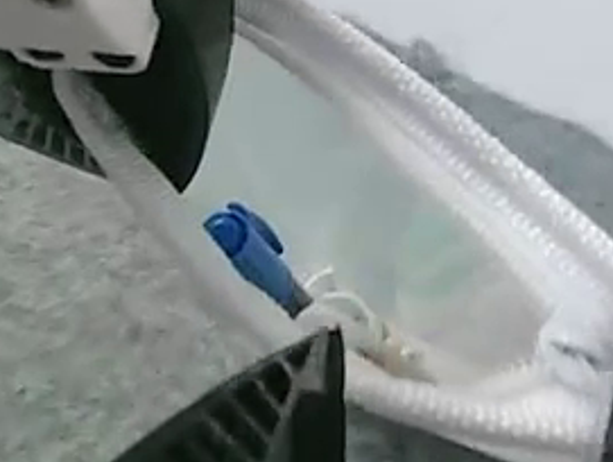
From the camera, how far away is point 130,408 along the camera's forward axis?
0.311 metres

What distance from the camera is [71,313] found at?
1.113 feet

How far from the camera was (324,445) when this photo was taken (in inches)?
4.91

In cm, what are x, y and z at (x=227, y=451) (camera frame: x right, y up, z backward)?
(-0.8, -2.3, -11.0)

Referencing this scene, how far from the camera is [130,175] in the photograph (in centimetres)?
20.7

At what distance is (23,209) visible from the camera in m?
0.378

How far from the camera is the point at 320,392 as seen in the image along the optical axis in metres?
0.122

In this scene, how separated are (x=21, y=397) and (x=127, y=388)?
2.9 centimetres

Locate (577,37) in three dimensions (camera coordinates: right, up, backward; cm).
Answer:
(13.0, 9.3, -47.4)

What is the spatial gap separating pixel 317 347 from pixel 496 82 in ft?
1.301

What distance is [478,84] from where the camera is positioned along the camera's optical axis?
19.23 inches

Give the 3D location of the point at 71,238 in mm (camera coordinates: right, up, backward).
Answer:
(-81, -2, -367)

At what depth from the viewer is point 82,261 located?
1.179 feet

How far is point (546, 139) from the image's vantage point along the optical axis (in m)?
0.448

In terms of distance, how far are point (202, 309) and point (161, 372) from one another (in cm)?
3.0
